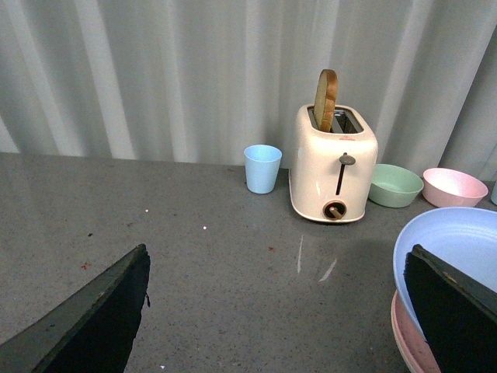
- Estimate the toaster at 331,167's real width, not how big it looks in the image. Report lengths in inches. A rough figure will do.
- 6 inches.
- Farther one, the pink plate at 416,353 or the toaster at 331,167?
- The toaster.
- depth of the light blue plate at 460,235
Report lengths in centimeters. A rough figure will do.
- 37 centimeters.
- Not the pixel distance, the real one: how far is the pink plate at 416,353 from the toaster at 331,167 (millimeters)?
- 281 millimeters.
